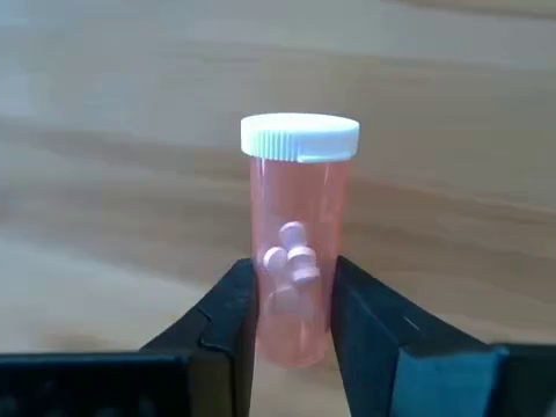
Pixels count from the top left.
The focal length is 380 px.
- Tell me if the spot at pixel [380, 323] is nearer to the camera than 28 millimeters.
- no
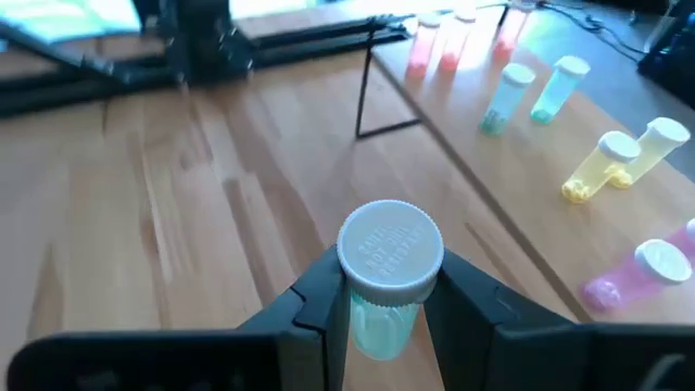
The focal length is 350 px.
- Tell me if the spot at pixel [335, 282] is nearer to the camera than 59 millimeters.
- no
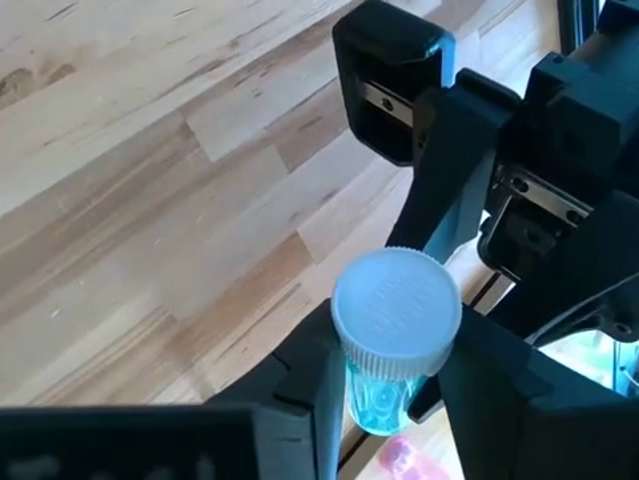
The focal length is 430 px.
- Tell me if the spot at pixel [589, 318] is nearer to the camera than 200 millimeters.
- yes
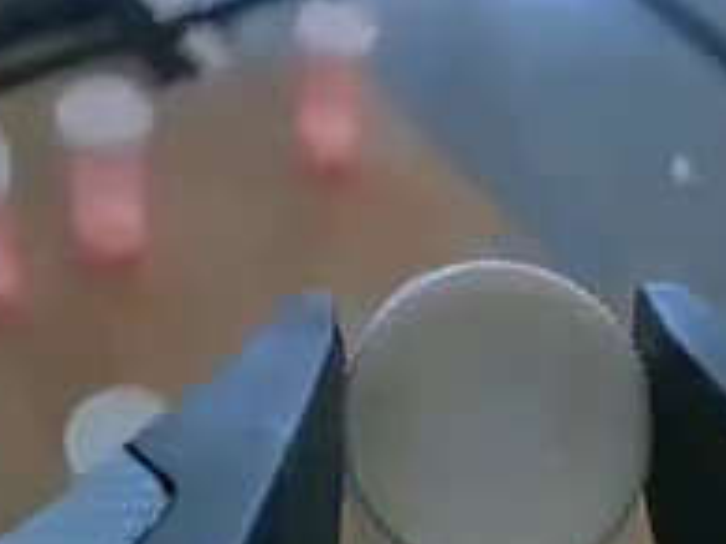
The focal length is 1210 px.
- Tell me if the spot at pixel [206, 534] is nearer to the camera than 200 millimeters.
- yes
